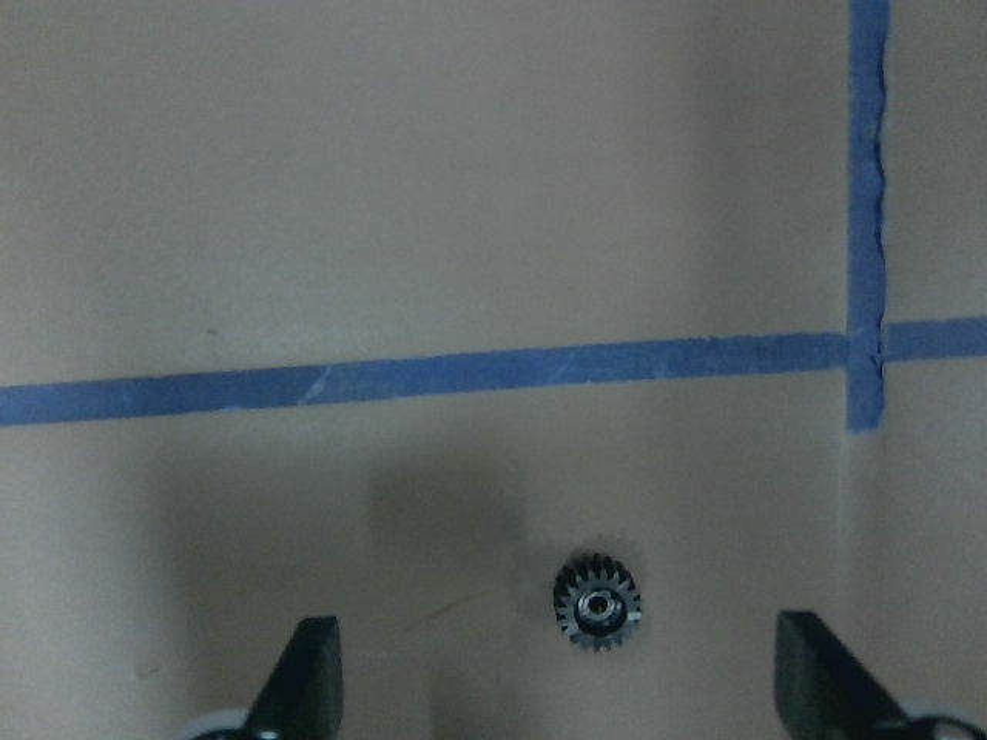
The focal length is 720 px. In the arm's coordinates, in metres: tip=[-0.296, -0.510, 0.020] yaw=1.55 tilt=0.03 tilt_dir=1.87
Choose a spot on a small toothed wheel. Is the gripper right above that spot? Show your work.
Small toothed wheel: at (597, 600)
Spot straight below the gripper: (543, 579)
Offset right in the image ≈ 0.014 m
Offset up in the image ≈ -0.004 m
Image right, in the arm's axes = (cos(yaw), sin(yaw)) = (cos(1.55), sin(1.55)) = (0.021, 1.000)
Image up, in the arm's axes = (-sin(yaw), cos(yaw)) = (-1.000, 0.021)
Move = offset right × image right + offset up × image up = 0.014 × (0.021, 1.000) + (-0.004) × (-1.000, 0.021) = (0.004, 0.014) m
Target = tip + move = (-0.296, -0.510) + (0.004, 0.014) = (-0.292, -0.496) m
Length of the move = √(0.004² + 0.014²) = 0.015 m
Lined up (within 0.02 m)? 0.015 < 0.02, so yes
